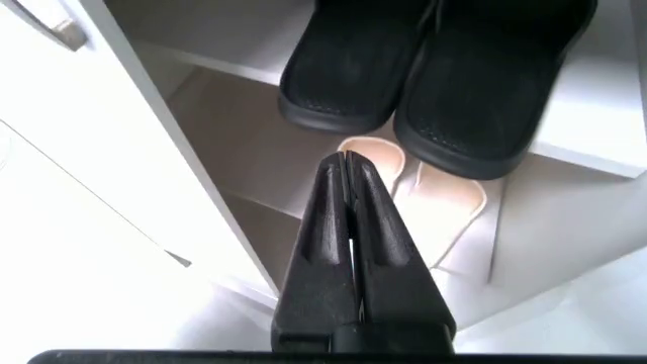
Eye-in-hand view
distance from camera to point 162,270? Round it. about 73 centimetres
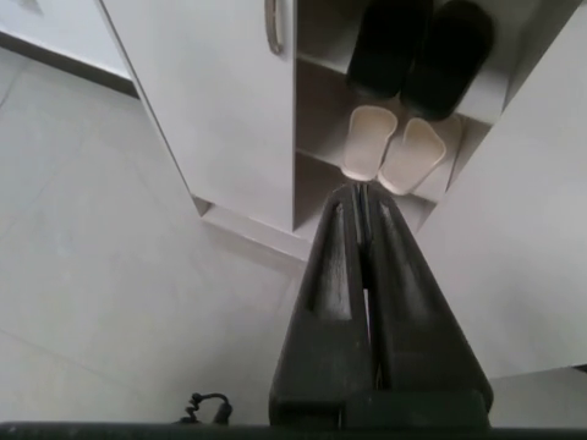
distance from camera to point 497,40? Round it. about 48 centimetres
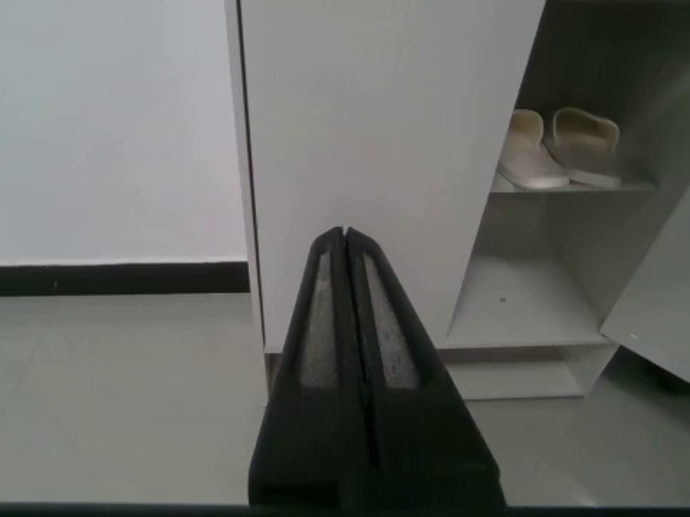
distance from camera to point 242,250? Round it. about 74 centimetres
